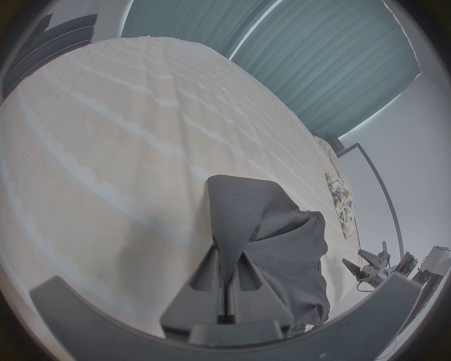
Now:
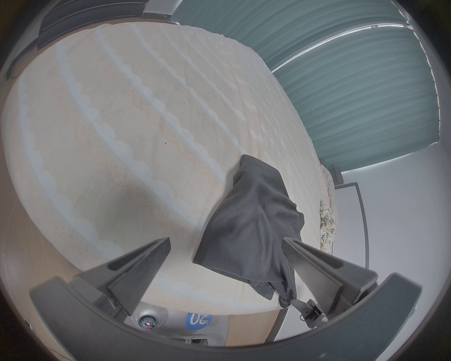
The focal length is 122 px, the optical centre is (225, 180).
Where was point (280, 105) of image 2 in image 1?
[236, 78]
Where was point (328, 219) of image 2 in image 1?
[341, 192]
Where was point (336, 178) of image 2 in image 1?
[335, 146]
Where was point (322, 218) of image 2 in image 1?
[334, 194]
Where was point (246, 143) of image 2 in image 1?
[139, 115]
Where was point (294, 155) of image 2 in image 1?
[266, 123]
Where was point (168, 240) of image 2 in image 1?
moved
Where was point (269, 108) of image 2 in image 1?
[212, 79]
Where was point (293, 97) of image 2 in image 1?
[261, 76]
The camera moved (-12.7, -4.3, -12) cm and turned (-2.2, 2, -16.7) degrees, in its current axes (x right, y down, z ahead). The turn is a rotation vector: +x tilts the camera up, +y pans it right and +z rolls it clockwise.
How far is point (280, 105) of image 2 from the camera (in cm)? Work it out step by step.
Match in image 1: (236, 78)
Lens distortion: too large to triangulate
Depth ≈ 56.5 cm
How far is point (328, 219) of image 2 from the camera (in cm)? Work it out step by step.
Match in image 1: (341, 192)
Lens distortion: too large to triangulate
Depth ≈ 65.3 cm
